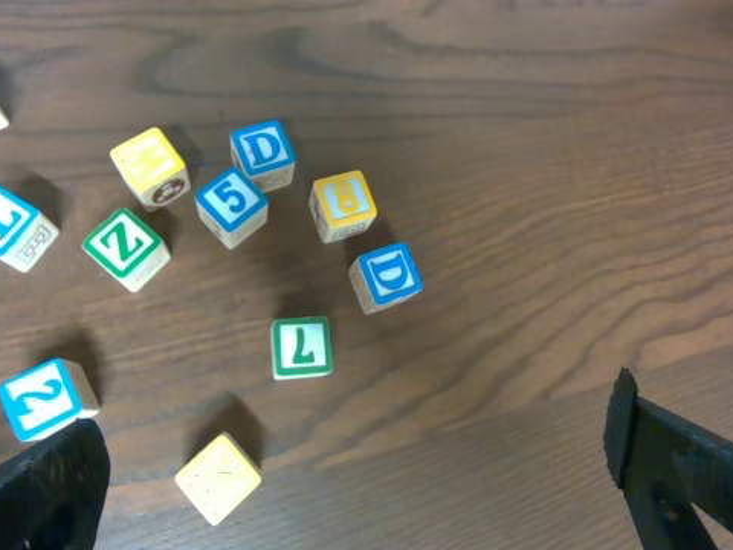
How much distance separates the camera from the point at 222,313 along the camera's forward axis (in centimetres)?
28.6

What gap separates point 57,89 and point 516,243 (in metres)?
0.314

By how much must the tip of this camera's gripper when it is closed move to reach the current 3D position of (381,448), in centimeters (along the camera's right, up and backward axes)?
(1.2, -6.6, -19.3)

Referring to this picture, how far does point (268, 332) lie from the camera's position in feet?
0.952

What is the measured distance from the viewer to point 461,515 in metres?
0.289

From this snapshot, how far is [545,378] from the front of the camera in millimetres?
324

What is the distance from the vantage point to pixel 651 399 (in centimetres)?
33.8

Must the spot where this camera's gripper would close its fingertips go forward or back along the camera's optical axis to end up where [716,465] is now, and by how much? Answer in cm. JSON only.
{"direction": "back", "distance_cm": 2.4}

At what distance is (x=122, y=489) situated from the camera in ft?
0.826

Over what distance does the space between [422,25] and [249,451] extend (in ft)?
1.064

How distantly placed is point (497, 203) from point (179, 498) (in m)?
0.270

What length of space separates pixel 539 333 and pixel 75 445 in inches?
11.72

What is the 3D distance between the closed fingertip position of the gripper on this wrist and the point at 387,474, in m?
0.207

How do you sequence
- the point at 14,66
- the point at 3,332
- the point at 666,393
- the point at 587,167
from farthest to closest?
the point at 587,167
the point at 666,393
the point at 14,66
the point at 3,332

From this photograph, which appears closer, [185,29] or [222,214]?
[222,214]

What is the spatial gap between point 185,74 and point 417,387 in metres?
0.251

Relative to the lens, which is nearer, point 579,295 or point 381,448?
point 381,448

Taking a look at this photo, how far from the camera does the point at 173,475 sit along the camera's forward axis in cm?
25.9

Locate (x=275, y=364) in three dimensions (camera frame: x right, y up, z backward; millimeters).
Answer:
(-47, -46, -256)

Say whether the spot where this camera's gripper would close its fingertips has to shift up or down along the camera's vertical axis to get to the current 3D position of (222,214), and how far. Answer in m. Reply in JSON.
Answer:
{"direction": "up", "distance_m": 0.068}

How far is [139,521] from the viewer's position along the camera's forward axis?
25.0 centimetres

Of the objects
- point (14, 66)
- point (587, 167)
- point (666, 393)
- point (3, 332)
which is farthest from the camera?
point (587, 167)

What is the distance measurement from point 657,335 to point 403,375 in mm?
188

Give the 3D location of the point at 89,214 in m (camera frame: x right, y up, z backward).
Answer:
(-0.163, 0.035, -0.283)

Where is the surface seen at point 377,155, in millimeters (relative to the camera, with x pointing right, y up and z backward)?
(8, 82, -338)

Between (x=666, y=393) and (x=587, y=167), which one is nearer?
(x=666, y=393)

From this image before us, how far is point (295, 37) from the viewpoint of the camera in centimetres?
34.8
